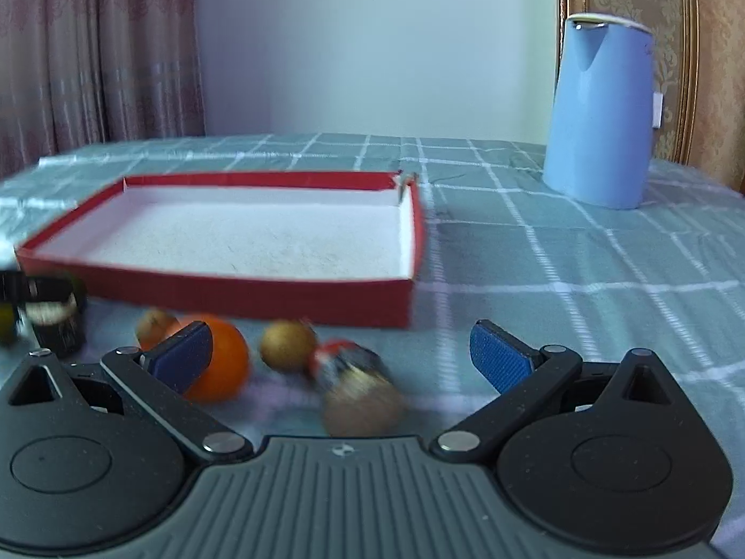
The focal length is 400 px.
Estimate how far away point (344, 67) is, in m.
1.178
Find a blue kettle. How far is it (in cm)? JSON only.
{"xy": [600, 134], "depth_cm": 39.1}
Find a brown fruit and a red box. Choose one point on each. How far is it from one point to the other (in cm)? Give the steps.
Brown fruit: at (288, 344), depth ≈ 19.2 cm
Red box: at (324, 247), depth ≈ 32.5 cm
Gap across the image ≈ 4.4 cm
Depth gap = 32.5 - 19.2 = 13.3 cm
Distance = √(gap across the image² + depth gap²) = √(4.4² + 13.3²) = 14.0 cm
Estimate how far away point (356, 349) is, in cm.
17.5
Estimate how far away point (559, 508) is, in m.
0.038
